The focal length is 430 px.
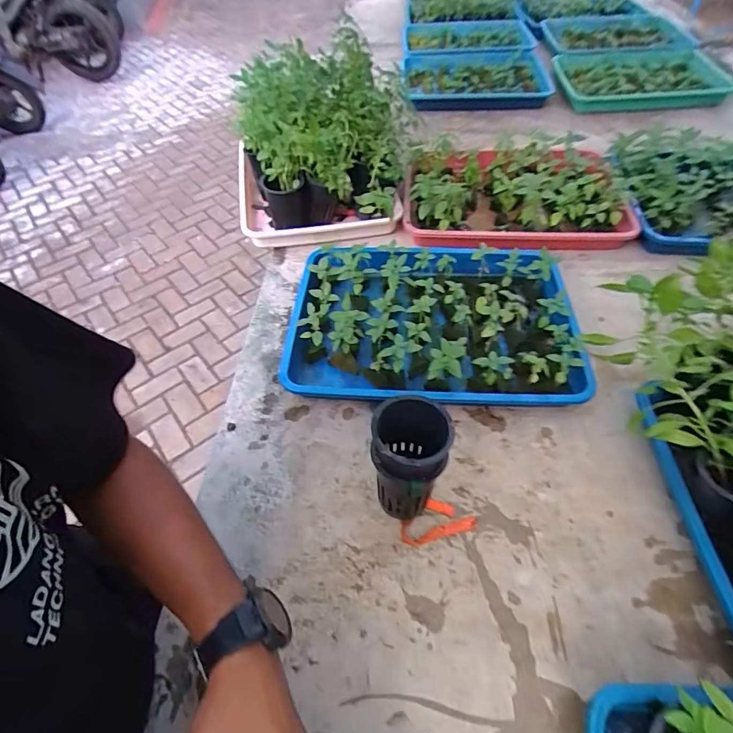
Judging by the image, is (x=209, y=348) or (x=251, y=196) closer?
(x=251, y=196)

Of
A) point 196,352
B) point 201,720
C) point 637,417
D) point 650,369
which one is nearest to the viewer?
point 201,720

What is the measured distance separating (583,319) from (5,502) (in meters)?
0.76

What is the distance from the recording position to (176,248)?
236.1 centimetres

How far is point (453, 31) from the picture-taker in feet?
4.64

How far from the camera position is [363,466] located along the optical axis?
0.54 metres

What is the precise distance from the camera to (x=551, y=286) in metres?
0.66

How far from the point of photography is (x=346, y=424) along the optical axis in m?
0.57

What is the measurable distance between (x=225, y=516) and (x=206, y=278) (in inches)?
76.19

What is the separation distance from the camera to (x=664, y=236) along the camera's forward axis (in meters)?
0.75

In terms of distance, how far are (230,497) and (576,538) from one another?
0.40m

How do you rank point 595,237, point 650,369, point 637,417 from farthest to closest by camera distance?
1. point 595,237
2. point 650,369
3. point 637,417

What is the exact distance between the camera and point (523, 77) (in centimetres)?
124.6

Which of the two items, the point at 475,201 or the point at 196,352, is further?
the point at 196,352

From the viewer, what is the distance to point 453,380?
605 millimetres

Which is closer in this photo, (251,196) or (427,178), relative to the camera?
(427,178)

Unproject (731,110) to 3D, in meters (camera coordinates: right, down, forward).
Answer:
(0.939, -0.661, 1.098)

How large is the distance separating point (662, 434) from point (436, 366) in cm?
24.3

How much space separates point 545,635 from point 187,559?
339 millimetres

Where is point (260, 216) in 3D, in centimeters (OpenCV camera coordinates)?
(-22.3, -31.3, 89.2)

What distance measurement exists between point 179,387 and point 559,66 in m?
1.74

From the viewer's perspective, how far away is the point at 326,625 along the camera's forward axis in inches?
16.70

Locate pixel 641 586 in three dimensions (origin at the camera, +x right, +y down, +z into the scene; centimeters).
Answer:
(28.0, 22.5, 43.4)
